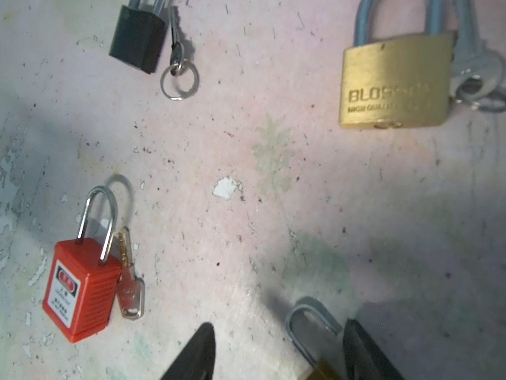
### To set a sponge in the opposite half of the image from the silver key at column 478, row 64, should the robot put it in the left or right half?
left

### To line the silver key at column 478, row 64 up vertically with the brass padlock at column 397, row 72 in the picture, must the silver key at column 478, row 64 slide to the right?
no

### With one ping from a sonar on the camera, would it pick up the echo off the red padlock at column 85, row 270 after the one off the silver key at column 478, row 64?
yes

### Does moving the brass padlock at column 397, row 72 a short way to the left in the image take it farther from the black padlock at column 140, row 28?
no

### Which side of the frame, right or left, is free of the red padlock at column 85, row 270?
right

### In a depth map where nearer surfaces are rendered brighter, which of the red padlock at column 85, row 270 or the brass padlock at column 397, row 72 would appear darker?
the red padlock

